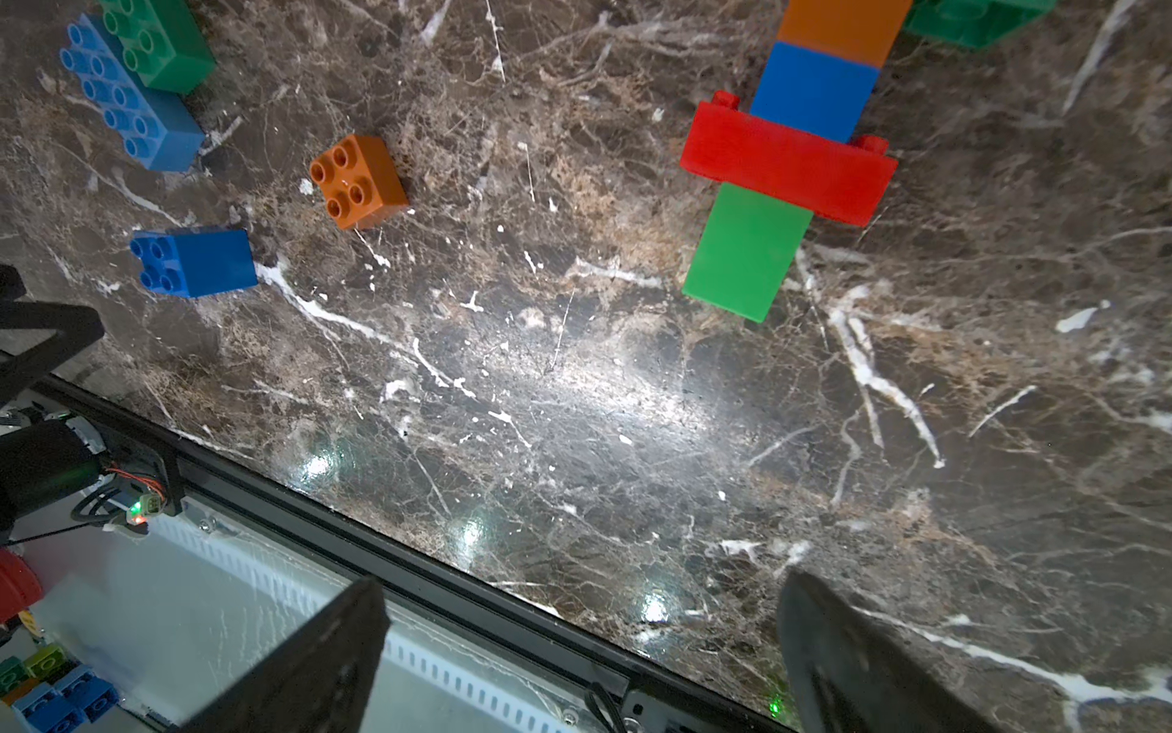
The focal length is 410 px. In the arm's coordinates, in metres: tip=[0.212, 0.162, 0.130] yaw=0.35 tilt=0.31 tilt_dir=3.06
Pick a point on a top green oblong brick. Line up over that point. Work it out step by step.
Top green oblong brick: pixel (165, 49)
Spot straight below the gripper: (657, 390)
Gap right in the picture ~ -0.250 m
Gap up in the picture ~ 0.151 m
Picture right, in the arm's axes = (cos(yaw), sin(yaw)) = (cos(0.35), sin(0.35)) = (0.939, 0.343)
Picture up, in the arm's axes = (-sin(yaw), cos(yaw)) = (-0.343, 0.939)
Move = gap right * picture right + gap up * picture up = -0.250 * (0.939, 0.343) + 0.151 * (-0.343, 0.939) = (-0.287, 0.056) m
New position = tip + move = (0.212, 0.162) + (-0.287, 0.056) = (-0.075, 0.218) m
Distance to move = sqrt((-0.287)**2 + 0.056**2) = 0.292 m
Already lined up (within 0.02 m)? 0.292 >= 0.02, so no
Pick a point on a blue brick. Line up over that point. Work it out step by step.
Blue brick: pixel (815, 87)
Spot straight below the gripper: (657, 390)
Gap right in the picture ~ 0.047 m
Gap up in the picture ~ 0.113 m
Picture right, in the arm's axes = (cos(yaw), sin(yaw)) = (cos(0.35), sin(0.35)) = (0.939, 0.343)
Picture up, in the arm's axes = (-sin(yaw), cos(yaw)) = (-0.343, 0.939)
Move = gap right * picture right + gap up * picture up = 0.047 * (0.939, 0.343) + 0.113 * (-0.343, 0.939) = (0.005, 0.122) m
New position = tip + move = (0.212, 0.162) + (0.005, 0.122) = (0.217, 0.284) m
Distance to move = sqrt(0.005**2 + 0.122**2) = 0.122 m
Already lined up (within 0.02 m)? 0.122 >= 0.02, so no
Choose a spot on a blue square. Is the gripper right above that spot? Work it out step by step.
Blue square: pixel (193, 266)
Spot straight below the gripper: (657, 390)
Gap right in the picture ~ -0.256 m
Gap up in the picture ~ 0.053 m
Picture right, in the arm's axes = (cos(yaw), sin(yaw)) = (cos(0.35), sin(0.35)) = (0.939, 0.343)
Picture up, in the arm's axes = (-sin(yaw), cos(yaw)) = (-0.343, 0.939)
Move = gap right * picture right + gap up * picture up = -0.256 * (0.939, 0.343) + 0.053 * (-0.343, 0.939) = (-0.259, -0.038) m
New position = tip + move = (0.212, 0.162) + (-0.259, -0.038) = (-0.047, 0.124) m
Distance to move = sqrt((-0.259)**2 + (-0.038)**2) = 0.262 m
Lined up (within 0.02 m)? 0.262 >= 0.02, so no
